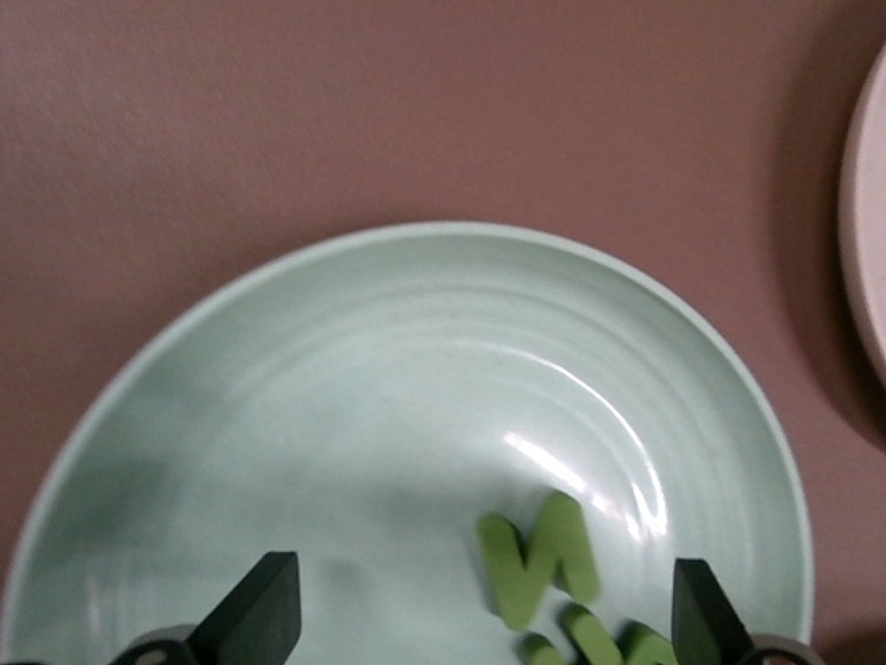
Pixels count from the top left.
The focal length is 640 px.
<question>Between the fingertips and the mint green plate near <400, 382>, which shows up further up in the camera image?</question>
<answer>the mint green plate near <400, 382></answer>
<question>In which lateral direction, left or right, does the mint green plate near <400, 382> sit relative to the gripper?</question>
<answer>left</answer>
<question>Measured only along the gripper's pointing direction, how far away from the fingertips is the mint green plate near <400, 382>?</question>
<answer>1.3 centimetres</answer>
